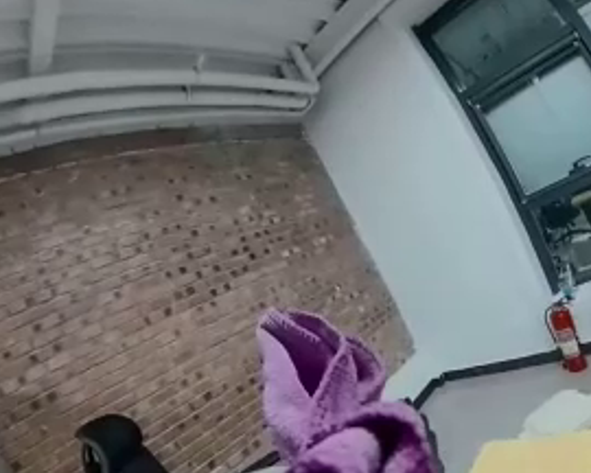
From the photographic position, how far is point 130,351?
1.378 m

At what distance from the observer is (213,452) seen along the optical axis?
1339 mm

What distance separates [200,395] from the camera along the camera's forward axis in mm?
1445

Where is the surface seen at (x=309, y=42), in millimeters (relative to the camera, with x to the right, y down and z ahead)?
(73, -1452, 2422)

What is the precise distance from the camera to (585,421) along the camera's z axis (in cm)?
66.9

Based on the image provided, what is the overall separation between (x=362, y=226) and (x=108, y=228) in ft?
5.574

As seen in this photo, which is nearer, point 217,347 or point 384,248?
point 217,347

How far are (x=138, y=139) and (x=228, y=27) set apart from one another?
865 mm

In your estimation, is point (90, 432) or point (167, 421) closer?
point (90, 432)

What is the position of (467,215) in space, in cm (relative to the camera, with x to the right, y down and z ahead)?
(106.4, -16.3, 193.7)

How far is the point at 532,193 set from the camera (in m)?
1.833

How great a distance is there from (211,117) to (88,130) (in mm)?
742

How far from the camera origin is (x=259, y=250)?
201.1cm

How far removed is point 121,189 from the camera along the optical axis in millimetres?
1715

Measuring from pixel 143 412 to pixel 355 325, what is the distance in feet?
4.585

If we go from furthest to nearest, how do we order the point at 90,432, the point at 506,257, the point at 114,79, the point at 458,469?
the point at 506,257 → the point at 114,79 → the point at 458,469 → the point at 90,432

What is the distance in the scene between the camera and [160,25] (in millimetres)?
1749

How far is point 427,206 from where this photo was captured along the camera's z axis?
2122mm

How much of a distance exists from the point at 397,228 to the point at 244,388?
1492mm

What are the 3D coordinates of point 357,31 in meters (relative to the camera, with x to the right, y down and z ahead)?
(0.382, -1.418, 2.173)

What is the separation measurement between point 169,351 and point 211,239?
0.656 m

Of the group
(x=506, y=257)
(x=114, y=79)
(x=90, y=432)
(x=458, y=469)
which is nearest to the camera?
(x=90, y=432)
